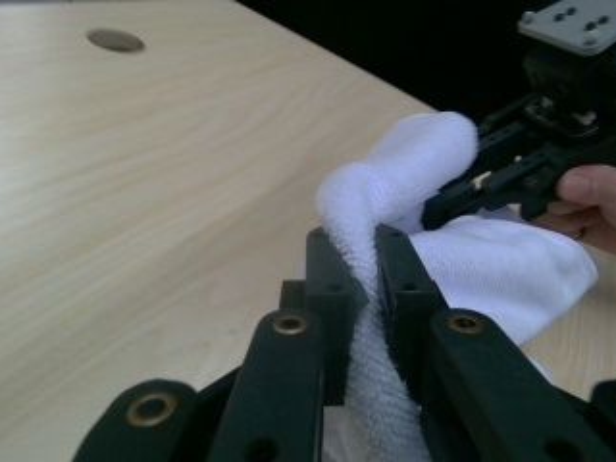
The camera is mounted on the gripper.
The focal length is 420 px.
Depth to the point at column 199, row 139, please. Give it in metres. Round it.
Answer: 0.32
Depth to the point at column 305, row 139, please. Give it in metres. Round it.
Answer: 0.37
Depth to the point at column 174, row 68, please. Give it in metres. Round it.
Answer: 0.39
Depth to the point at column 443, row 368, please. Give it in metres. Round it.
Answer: 0.06
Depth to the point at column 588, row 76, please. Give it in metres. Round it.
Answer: 0.21
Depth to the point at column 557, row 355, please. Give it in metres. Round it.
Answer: 0.28
